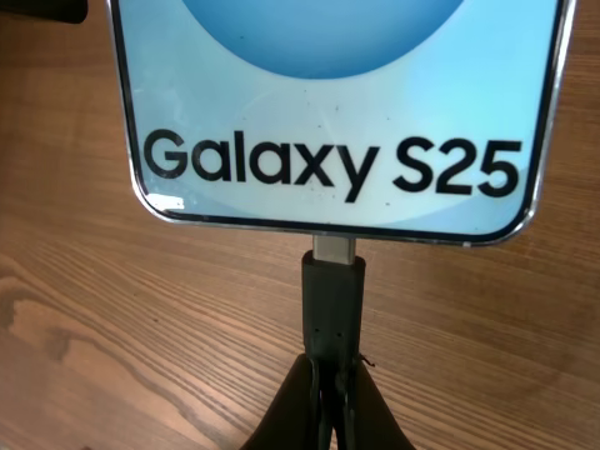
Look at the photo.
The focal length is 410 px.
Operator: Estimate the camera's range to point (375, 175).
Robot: About 6.5 centimetres from the camera.
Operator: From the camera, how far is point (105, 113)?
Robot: I'd estimate 54.4 centimetres.
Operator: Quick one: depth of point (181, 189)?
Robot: That's 7.3 centimetres.
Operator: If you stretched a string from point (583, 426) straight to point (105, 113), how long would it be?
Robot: That's roughly 60.1 centimetres.
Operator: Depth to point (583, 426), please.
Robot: It's roughly 27.0 centimetres from the lens.
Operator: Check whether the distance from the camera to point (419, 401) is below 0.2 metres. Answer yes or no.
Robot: no
